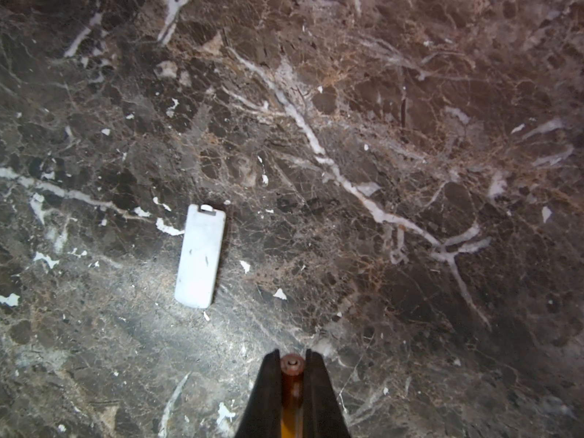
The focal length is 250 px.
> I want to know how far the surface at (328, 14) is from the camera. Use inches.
Depth: 6.5 inches.
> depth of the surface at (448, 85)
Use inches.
Estimated at 6.1 inches.
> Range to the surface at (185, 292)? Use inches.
6.2 inches from the camera.
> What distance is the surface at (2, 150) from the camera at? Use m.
About 0.180 metres.
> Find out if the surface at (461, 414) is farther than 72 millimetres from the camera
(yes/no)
yes
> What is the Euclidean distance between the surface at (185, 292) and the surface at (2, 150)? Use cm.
About 17.3 centimetres.
